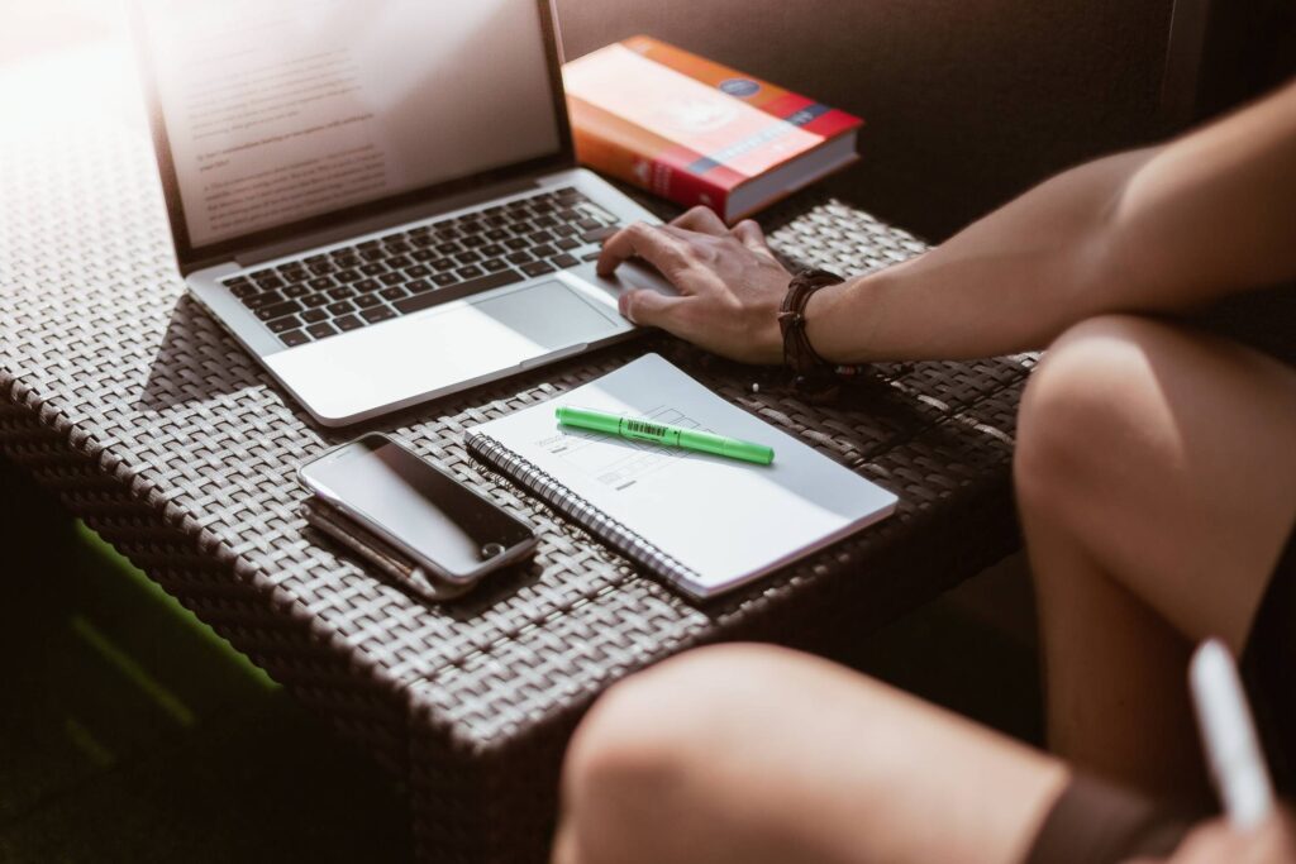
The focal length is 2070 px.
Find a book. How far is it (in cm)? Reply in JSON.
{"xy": [682, 486], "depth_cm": 110.7}
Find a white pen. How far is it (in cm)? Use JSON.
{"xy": [1230, 736], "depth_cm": 80.5}
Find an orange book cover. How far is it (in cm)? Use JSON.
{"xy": [690, 122], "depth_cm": 145.6}
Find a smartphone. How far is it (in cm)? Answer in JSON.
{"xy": [419, 509], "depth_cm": 108.1}
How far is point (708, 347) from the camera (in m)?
1.234
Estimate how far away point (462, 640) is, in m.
1.021
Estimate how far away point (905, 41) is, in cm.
154.1
